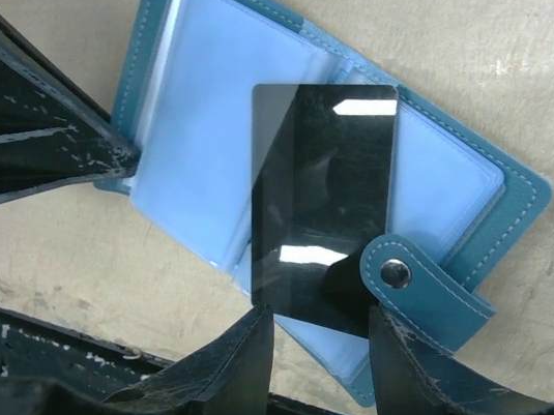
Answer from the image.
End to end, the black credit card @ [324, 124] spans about 8.4 centimetres.
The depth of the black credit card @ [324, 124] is 14.8 centimetres.
